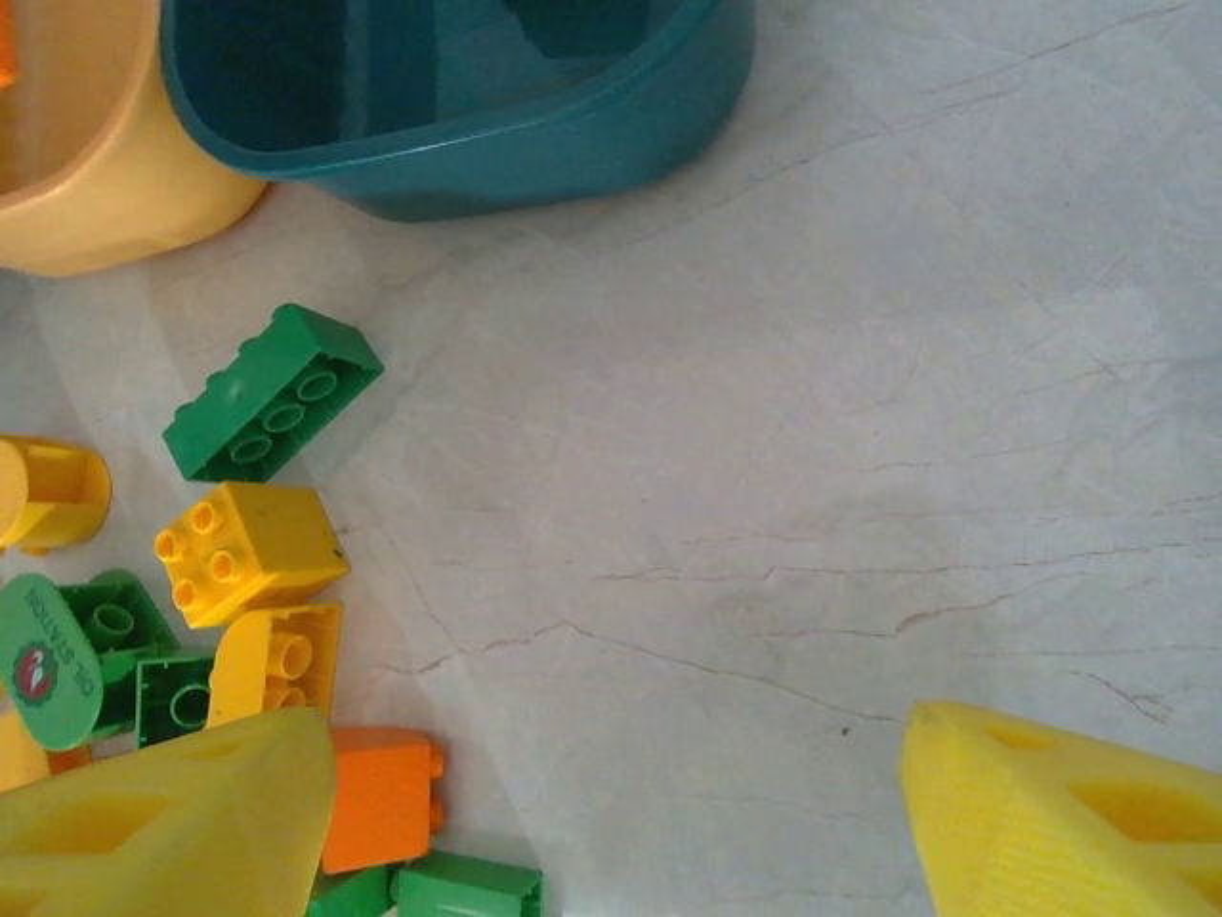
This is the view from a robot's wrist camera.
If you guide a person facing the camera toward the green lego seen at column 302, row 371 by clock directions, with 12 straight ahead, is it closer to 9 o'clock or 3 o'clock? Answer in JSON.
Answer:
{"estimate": "3 o'clock"}
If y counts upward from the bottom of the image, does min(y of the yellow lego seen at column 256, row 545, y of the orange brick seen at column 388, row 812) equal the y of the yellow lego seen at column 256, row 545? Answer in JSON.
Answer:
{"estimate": "no"}
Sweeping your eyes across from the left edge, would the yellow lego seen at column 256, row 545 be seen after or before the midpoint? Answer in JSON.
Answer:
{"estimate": "before"}
